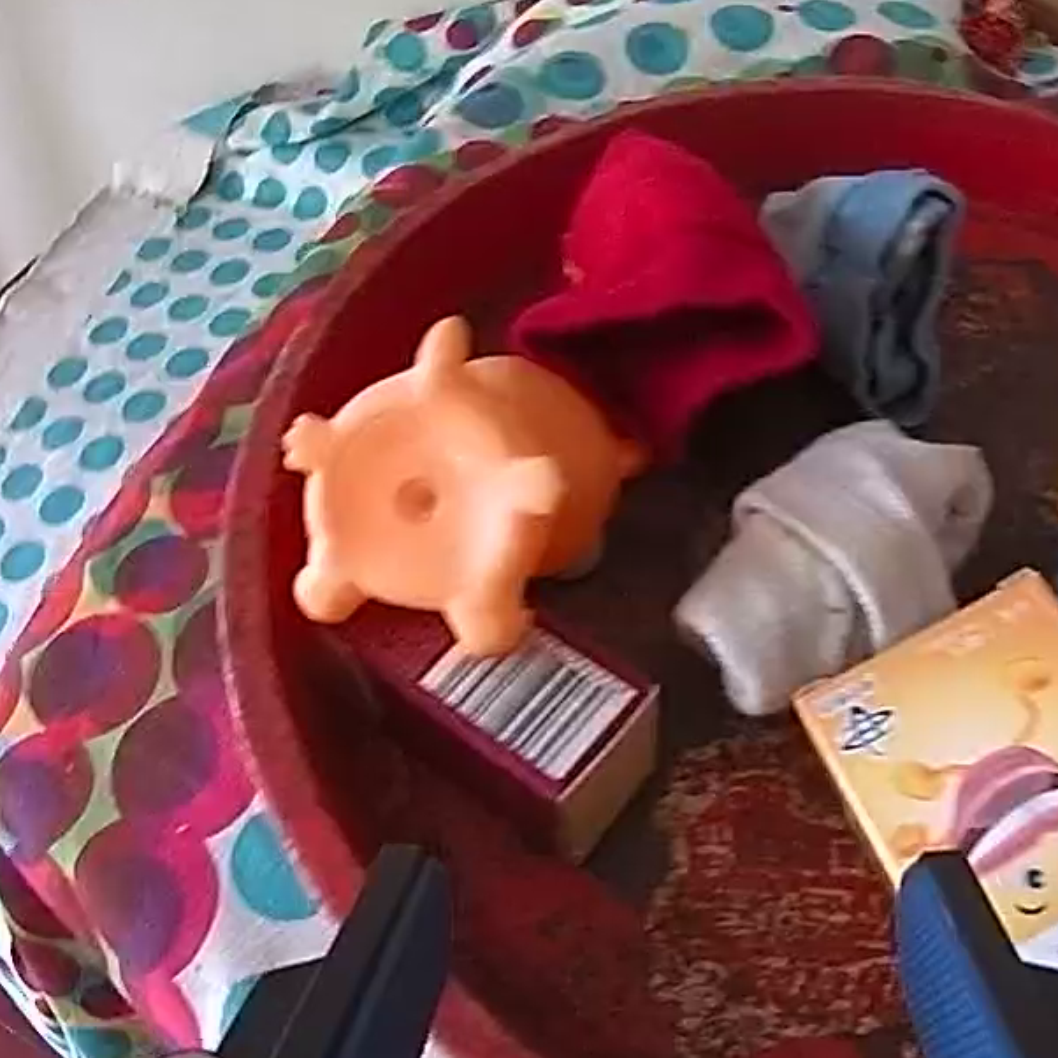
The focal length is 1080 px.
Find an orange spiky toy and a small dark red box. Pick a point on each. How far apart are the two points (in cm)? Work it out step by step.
Orange spiky toy: at (442, 491), depth: about 18.4 cm
Small dark red box: at (536, 728), depth: about 18.5 cm
Gap in the image plane: about 4.4 cm
Depth gap = 18.5 - 18.4 = 0.1 cm
Straight-line distance = sqrt(gap in the image plane^2 + depth gap^2) = sqrt(4.4^2 + 0.1^2) = 4.4 cm
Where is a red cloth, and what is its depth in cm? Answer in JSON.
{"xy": [670, 301], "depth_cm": 20.8}
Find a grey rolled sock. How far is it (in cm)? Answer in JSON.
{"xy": [844, 554], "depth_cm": 19.7}
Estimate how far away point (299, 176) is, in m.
0.595
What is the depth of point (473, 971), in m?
0.186
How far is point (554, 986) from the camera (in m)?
0.185
